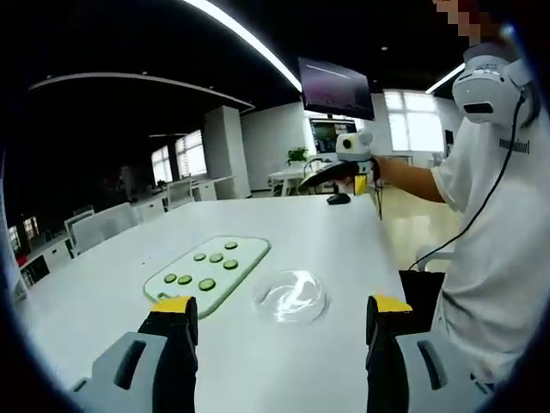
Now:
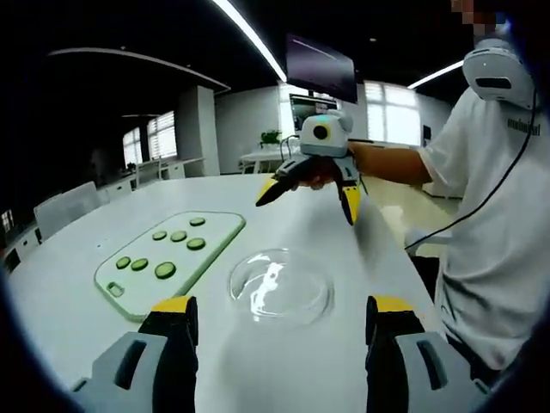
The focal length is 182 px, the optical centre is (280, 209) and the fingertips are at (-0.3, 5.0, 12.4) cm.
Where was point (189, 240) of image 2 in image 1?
[225, 261]
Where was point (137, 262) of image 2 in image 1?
[182, 278]
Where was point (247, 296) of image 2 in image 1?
[269, 304]
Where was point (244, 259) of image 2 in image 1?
[267, 275]
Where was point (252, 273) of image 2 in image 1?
[274, 285]
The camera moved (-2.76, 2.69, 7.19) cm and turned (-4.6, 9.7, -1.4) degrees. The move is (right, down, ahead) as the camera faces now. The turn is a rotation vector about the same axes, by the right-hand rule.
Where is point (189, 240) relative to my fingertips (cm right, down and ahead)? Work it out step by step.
Match in image 1: (225, 261)
Lens distortion: small
Without the rotation = (225, 261) rotated by (4.6, -9.7, 1.4) degrees = (190, 247)
Disparity in y = 247 - 240 = 7 px, too small to triangulate
Depth by eye ~ 26.5 cm
Right of the camera ~ -14.6 cm
Down from the camera ~ 5.0 cm
From the fingertips = (right, down, depth) - fingertips = (-14.6, 5.0, 26.5) - (-0.3, 5.0, 12.4) = (-14.3, 0.0, 14.1) cm
Would the fingertips close on that exact spot? no
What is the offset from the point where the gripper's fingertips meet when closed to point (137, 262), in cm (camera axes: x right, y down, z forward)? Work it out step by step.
Match in image 1: (182, 278)
Lens distortion: too large to triangulate
Depth by eye ~ 20.3 cm
Right of the camera ~ -21.7 cm
Down from the camera ~ 8.0 cm
From the fingertips = (right, down, depth) - fingertips = (-21.7, 8.0, 20.3) - (-0.3, 5.0, 12.4) = (-21.4, 3.0, 7.9) cm
Would the fingertips close on that exact spot? no
